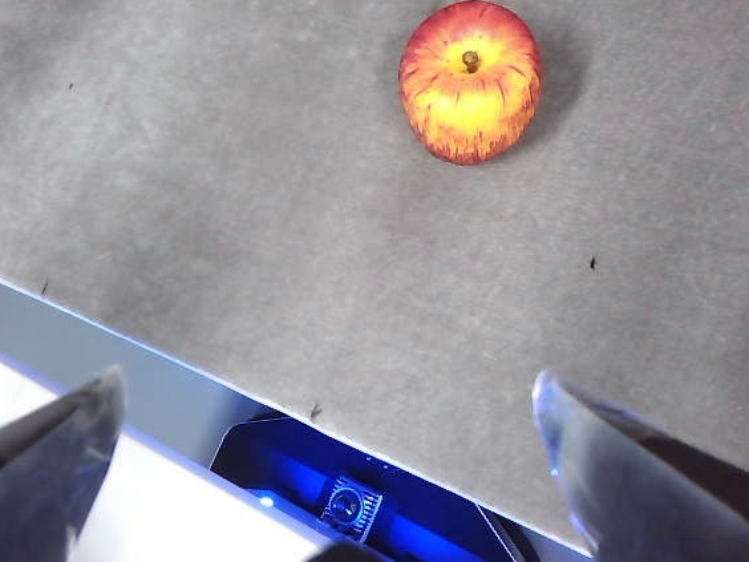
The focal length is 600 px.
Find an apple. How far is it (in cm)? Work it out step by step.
Location: (469, 84)
Opposite edges: (470, 0), (470, 164)
Span in pixels = 164 - 0 = 164 px
Actual span: about 7.8 cm
Depth = focal length * actual span / span in pixels = 600 * 7.8 / 164 = 28.5 cm
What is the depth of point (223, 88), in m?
0.41
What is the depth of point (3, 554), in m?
0.09
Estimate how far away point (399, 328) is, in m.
0.32
